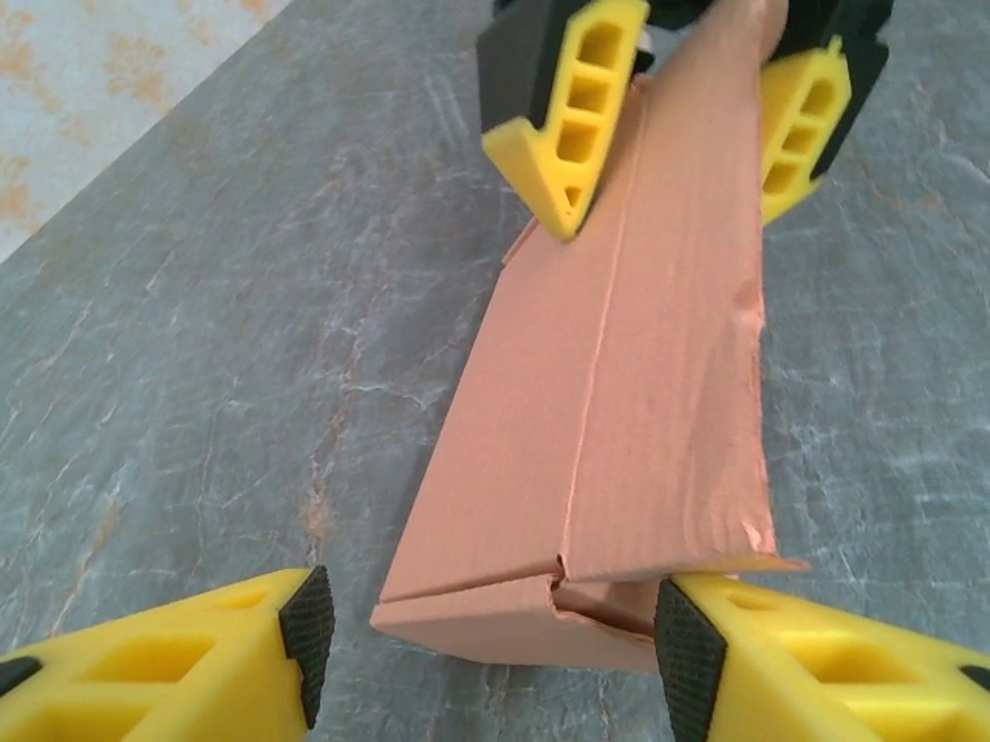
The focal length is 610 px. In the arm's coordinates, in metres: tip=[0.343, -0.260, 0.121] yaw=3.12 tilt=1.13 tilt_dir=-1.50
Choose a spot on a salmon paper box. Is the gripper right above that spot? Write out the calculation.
Salmon paper box: at (596, 470)
Where the gripper would land: (526, 644)
Offset right in the image ≈ 0.017 m
Offset up in the image ≈ 0.025 m
Image right, in the arm's axes = (cos(yaw), sin(yaw)) = (cos(3.12), sin(3.12)) = (-1.000, 0.022)
Image up, in the arm's axes = (-sin(yaw), cos(yaw)) = (-0.022, -1.000)
Move = offset right × image right + offset up × image up = 0.017 × (-1.000, 0.022) + 0.025 × (-0.022, -1.000) = (-0.018, -0.025) m
Target = tip + move = (0.343, -0.260) + (-0.018, -0.025) = (0.325, -0.285) m
Length of the move = √((-0.018)² + (-0.025)²) = 0.031 m
Lined up (within 0.02 m)? 0.031 ≥ 0.02, so no
